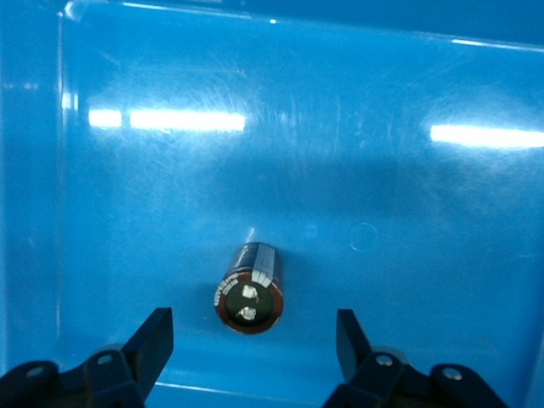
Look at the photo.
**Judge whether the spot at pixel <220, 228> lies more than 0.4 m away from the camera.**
nope

